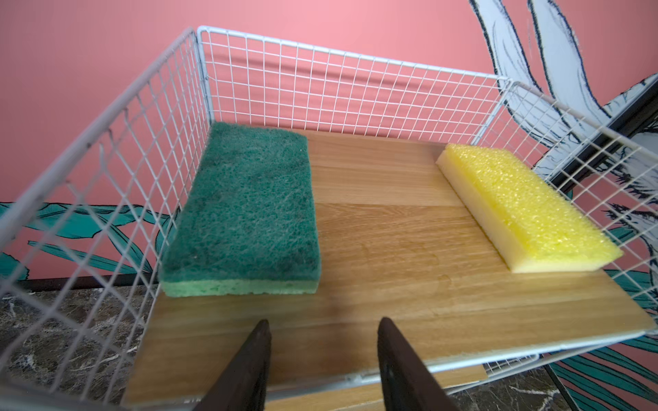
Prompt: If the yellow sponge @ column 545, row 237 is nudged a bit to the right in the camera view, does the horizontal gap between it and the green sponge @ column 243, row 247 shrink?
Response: no

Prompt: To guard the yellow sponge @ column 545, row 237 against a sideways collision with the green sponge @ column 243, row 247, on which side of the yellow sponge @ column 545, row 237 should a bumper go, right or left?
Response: left

